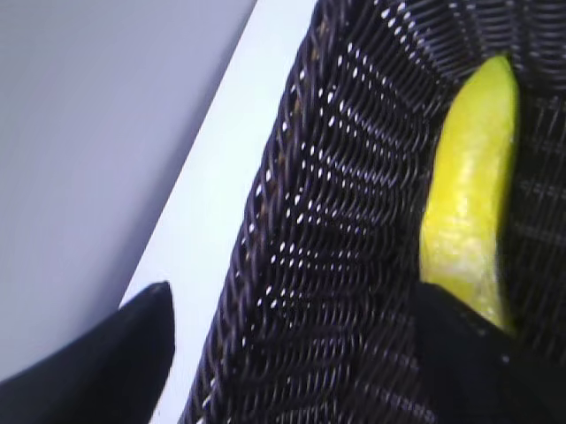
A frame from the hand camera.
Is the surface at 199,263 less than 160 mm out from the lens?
nope

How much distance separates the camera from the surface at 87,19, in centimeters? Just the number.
33.1

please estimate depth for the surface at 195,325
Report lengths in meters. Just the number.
0.302

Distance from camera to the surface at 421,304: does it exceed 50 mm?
yep

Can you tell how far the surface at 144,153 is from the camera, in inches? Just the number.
14.8

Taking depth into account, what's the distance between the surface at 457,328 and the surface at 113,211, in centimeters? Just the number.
33.8

